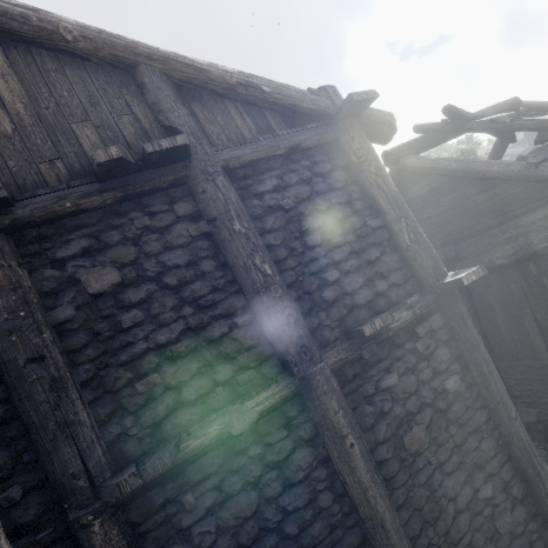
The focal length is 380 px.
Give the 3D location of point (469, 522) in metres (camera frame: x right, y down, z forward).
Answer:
(2.60, 3.29, 4.85)

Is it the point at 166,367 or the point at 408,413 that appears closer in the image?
the point at 166,367

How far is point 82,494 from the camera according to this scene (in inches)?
140

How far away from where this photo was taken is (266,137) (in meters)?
5.13

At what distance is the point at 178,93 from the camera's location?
4.90 meters

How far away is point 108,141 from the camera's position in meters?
4.55

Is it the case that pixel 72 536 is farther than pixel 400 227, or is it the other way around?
pixel 400 227

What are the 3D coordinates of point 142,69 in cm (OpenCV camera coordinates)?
(-161, -254, 477)

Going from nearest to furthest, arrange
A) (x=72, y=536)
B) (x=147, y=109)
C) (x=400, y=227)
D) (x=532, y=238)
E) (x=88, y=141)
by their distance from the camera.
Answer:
(x=72, y=536) → (x=88, y=141) → (x=147, y=109) → (x=400, y=227) → (x=532, y=238)

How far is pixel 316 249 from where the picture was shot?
499cm

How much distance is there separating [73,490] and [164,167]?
11.1ft

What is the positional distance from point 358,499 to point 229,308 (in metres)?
2.61

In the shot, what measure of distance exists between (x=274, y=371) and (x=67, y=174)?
3177mm

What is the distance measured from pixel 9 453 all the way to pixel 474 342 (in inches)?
218

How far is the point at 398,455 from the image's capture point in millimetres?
4621

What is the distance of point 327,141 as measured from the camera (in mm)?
5481

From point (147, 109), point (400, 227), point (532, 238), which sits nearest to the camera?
point (147, 109)

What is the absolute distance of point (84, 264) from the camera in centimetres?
416

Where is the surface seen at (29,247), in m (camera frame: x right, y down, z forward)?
(-2.45, -0.28, 4.04)

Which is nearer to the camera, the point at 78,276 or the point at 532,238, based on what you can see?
the point at 78,276

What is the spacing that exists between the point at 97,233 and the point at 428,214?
767cm

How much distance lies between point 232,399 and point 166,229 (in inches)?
81.6

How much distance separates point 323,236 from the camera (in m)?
5.08
